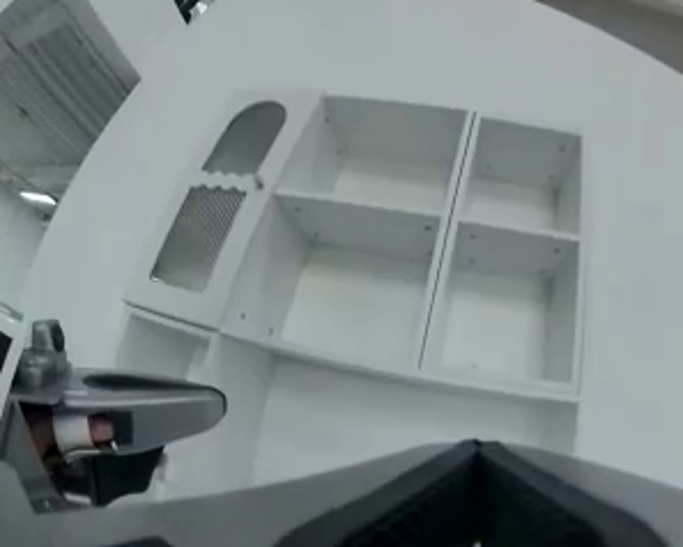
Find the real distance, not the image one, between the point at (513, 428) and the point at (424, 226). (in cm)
~51.0cm
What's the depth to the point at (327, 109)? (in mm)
925mm.
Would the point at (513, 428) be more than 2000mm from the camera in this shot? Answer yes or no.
No.
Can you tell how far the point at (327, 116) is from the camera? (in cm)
Roughly 93.7cm.
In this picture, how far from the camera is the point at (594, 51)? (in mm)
The point at (594, 51) sits about 1036mm away.
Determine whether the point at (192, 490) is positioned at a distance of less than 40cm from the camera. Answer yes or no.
No.
